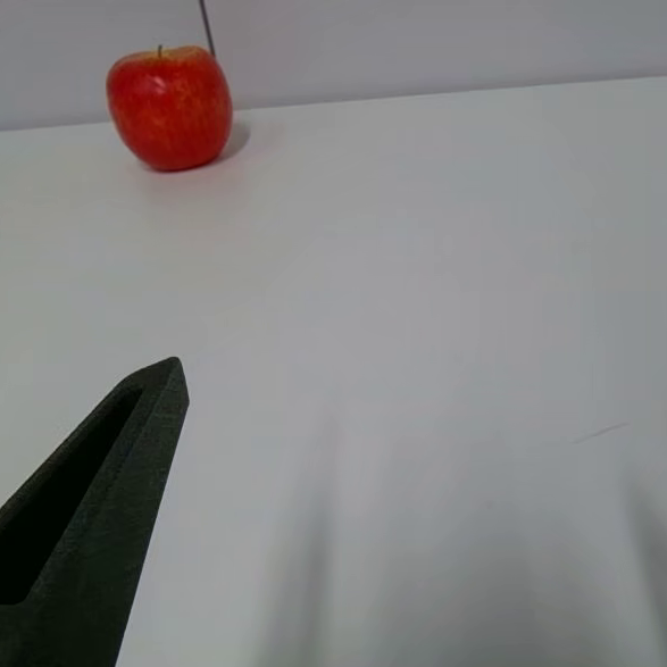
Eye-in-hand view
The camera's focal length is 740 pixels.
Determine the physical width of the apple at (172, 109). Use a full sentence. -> The apple at (172, 109) is roughly 0.075 meters across.
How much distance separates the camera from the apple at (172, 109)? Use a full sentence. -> The apple at (172, 109) lies at roughly 0.451 meters from the camera.
